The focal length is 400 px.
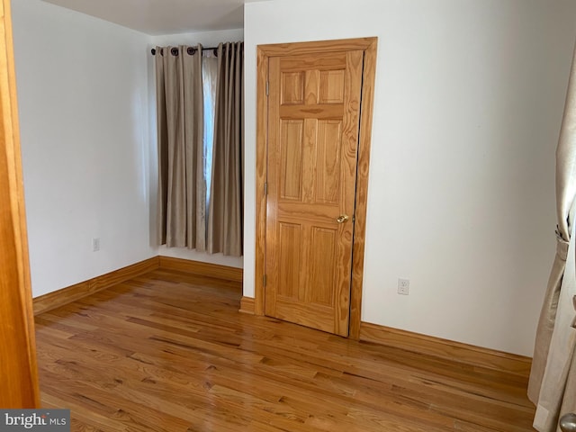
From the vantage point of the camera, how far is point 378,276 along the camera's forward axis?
2.97m

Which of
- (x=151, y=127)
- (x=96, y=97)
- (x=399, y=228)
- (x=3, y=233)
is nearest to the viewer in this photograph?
(x=3, y=233)

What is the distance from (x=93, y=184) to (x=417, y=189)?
288cm

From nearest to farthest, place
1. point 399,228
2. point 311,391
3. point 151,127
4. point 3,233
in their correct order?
point 3,233, point 311,391, point 399,228, point 151,127

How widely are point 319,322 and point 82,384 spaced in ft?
5.53

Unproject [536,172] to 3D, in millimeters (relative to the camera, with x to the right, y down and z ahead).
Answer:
(1532, -269, 2459)

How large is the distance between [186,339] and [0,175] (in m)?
2.39

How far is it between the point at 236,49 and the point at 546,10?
2.42 m

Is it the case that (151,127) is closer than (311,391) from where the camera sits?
No

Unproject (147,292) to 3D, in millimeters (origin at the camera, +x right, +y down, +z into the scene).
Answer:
(-1363, 745, 3865)

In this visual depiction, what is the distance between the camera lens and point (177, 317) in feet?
11.0

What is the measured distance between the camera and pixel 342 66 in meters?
2.84

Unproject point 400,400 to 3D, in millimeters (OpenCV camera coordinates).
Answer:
(665, 1089, 2352)

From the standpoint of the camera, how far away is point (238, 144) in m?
3.81

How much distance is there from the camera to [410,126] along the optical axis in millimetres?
2723

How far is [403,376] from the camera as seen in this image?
2596mm

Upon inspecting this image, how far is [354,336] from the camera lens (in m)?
3.08

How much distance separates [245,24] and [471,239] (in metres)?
2.31

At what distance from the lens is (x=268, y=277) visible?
3340 mm

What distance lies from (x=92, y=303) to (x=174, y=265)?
110 centimetres

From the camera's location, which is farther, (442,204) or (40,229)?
(40,229)

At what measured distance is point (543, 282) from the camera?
2.53 metres

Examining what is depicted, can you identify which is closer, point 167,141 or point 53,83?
point 53,83
